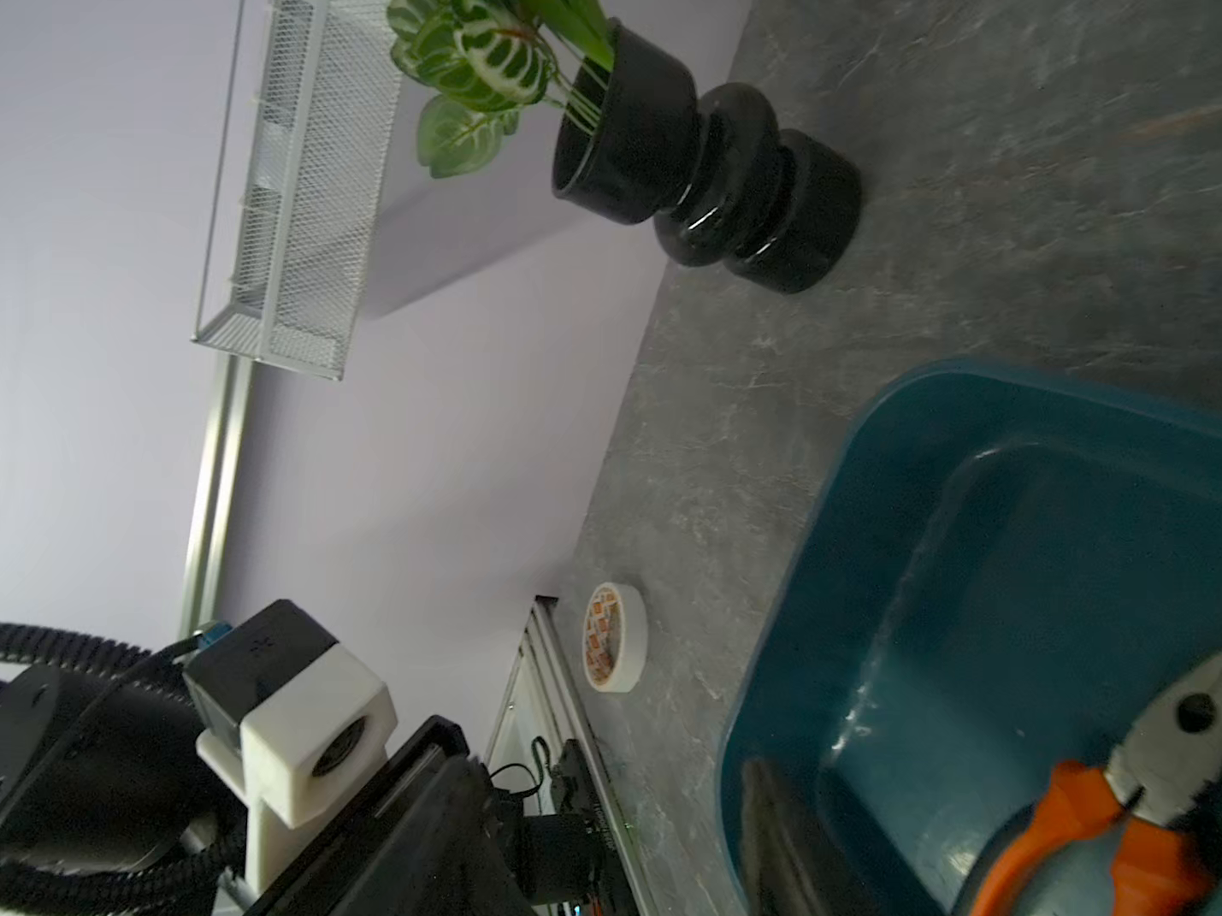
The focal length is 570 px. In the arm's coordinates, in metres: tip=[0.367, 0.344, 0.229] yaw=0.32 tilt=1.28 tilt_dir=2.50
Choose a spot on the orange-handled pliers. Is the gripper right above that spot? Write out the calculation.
Orange-handled pliers: pixel (1166, 762)
Going straight down, the gripper lands at: (1186, 782)
Offset right in the picture ≈ -0.003 m
Offset up in the picture ≈ 0.005 m
Picture right, in the arm's axes = (cos(yaw), sin(yaw)) = (cos(0.32), sin(0.32)) = (0.949, 0.315)
Picture up, in the arm's axes = (-sin(yaw), cos(yaw)) = (-0.315, 0.949)
Move = offset right × picture right + offset up × picture up = -0.003 × (0.949, 0.315) + 0.005 × (-0.315, 0.949) = (-0.004, 0.004) m
Goal = tip + move = (0.367, 0.344) + (-0.004, 0.004) = (0.363, 0.348) m
Distance to move = √((-0.004)² + 0.004²) = 0.006 m
Lined up (within 0.02 m)? 0.006 < 0.02, so yes
